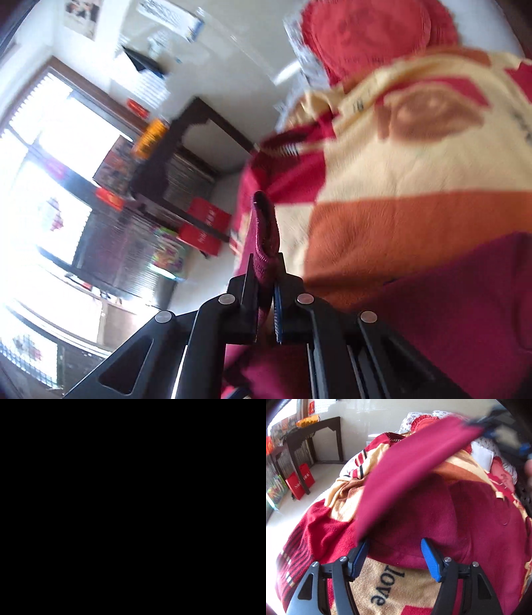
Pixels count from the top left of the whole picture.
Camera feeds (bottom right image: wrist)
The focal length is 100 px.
Taking pixel (422,549) as the reference, pixel (377,455) is farther away by eleven centimetres.
Taking pixel (400,503) as the reference, pixel (350,441) is farther away by ninety-eight centimetres.
Taking pixel (388,490) as the reference, pixel (315,485) is farther away by ninety-three centimetres.
Measured from the camera, pixel (449,504) is eleven centimetres away.
